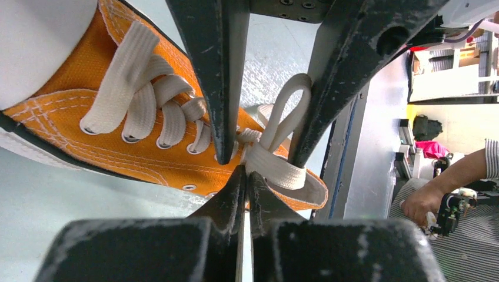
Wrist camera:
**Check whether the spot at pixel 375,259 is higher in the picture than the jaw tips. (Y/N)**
N

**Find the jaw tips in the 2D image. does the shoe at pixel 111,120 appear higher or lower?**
higher

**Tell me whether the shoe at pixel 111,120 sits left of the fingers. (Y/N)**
Y

